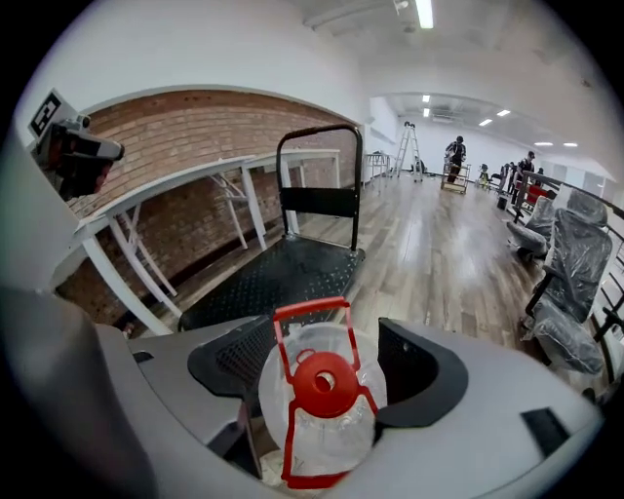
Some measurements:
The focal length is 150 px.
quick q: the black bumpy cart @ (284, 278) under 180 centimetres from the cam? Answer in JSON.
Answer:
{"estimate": true}
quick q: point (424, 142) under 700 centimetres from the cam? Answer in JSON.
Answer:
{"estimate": true}
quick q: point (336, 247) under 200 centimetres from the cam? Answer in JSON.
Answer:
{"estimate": true}
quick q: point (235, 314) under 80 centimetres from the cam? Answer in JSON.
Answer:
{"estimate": true}
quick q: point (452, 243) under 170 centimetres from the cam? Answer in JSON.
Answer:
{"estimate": true}
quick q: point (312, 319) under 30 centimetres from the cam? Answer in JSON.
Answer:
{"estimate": false}
